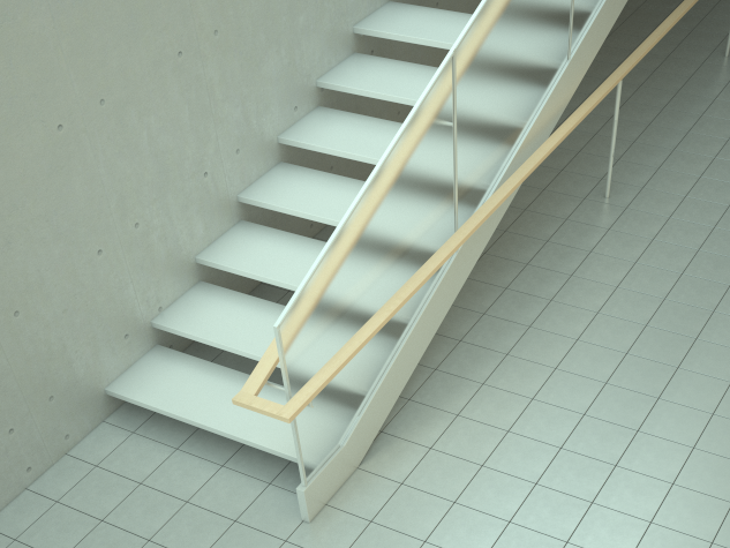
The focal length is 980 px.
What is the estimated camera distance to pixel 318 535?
495cm

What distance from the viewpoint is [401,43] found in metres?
8.07

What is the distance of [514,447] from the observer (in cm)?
543

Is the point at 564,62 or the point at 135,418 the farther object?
the point at 564,62

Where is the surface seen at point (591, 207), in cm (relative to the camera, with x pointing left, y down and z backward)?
(-163, -45, -758)

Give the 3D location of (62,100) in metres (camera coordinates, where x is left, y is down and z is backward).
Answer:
(1.45, -0.77, -5.38)

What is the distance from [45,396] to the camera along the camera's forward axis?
5.49m

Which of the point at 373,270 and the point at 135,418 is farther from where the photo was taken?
the point at 135,418

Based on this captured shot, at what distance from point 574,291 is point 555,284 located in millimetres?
150

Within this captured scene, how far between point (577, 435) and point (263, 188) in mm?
2576

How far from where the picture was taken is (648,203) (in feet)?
24.8

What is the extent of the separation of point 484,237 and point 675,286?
1.41 metres

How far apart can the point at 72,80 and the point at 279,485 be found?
2.17m

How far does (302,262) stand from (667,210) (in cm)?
282

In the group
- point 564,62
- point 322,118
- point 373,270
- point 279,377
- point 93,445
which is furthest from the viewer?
point 322,118

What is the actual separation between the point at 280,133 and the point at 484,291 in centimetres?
163

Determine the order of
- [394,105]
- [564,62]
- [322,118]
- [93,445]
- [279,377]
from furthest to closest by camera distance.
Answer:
[394,105] → [322,118] → [564,62] → [279,377] → [93,445]

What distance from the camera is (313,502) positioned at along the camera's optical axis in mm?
5028

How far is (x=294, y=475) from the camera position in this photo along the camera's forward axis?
536cm

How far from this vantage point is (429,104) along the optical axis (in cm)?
529

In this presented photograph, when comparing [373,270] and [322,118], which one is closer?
[373,270]

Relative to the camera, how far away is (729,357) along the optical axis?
5.97m

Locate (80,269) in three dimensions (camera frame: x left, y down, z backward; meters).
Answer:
(1.51, 0.00, -5.61)
